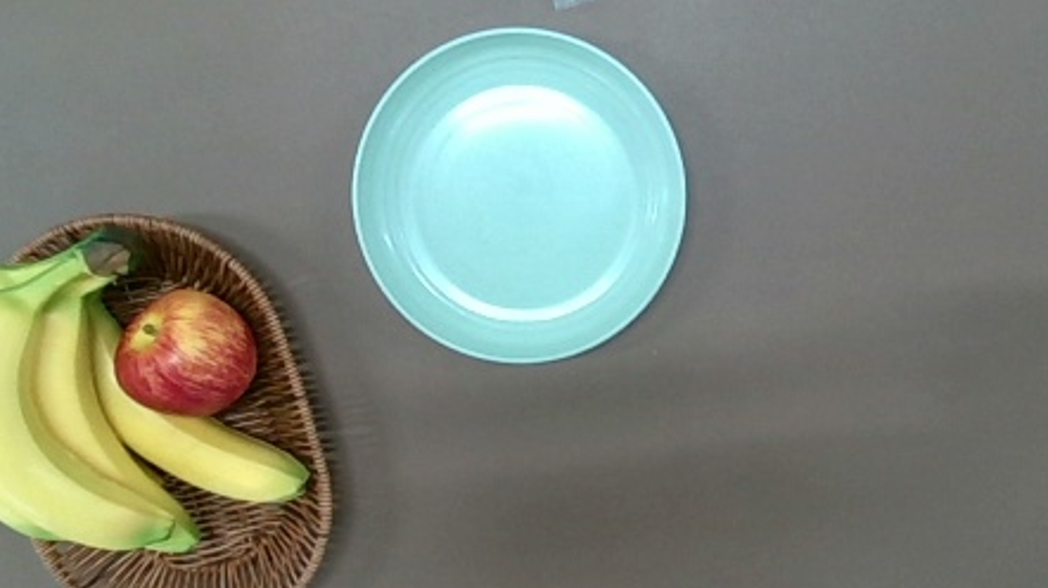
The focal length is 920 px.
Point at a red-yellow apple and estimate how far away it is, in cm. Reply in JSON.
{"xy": [186, 359], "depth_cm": 51.6}
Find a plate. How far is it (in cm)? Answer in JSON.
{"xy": [518, 181], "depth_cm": 55.8}
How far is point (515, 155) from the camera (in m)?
0.556
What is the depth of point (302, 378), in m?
0.591
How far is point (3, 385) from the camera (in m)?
0.492
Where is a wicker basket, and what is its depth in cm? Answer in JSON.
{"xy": [254, 563], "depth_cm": 59.7}
